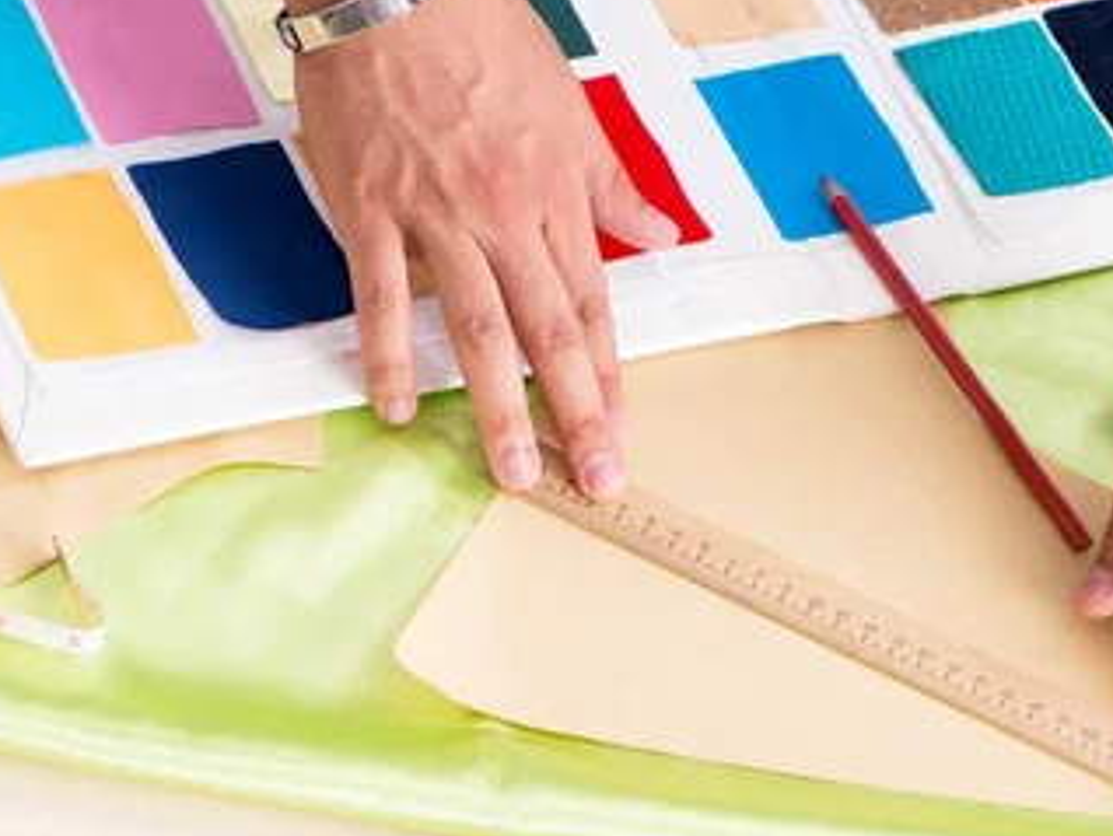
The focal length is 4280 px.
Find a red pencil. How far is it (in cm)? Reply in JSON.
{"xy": [960, 369], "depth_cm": 147.7}
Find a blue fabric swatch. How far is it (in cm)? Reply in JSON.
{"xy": [813, 145], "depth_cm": 154.2}
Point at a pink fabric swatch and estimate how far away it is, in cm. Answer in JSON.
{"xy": [141, 50], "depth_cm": 152.5}
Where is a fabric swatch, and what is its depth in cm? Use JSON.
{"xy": [78, 267], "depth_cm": 145.1}
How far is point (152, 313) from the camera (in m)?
1.444
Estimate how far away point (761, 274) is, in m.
1.495
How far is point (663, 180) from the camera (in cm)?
152.2
